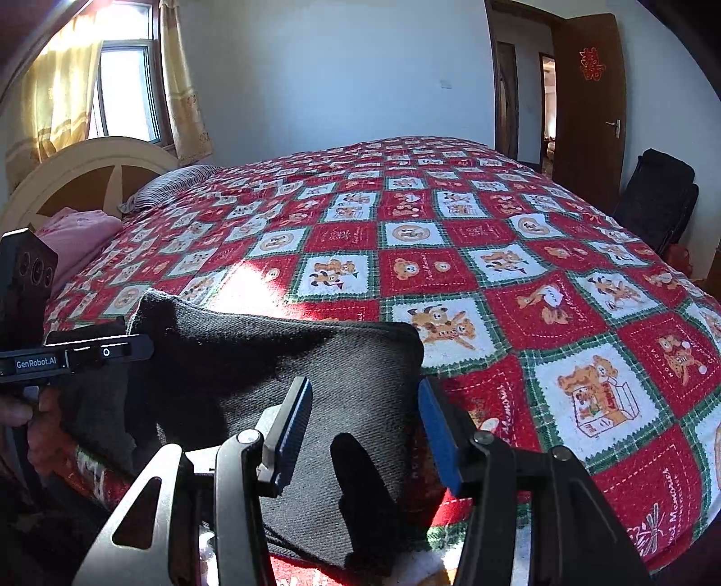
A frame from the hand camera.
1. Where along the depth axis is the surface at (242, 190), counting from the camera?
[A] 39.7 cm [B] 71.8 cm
B
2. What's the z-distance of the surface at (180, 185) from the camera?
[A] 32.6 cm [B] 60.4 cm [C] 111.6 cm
C
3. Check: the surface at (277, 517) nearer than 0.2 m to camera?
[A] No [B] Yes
B
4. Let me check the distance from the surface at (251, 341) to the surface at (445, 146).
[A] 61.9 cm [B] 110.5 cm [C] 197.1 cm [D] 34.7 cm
B
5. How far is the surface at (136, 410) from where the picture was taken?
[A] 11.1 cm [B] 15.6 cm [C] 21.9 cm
B
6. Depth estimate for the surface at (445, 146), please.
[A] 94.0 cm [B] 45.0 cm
A
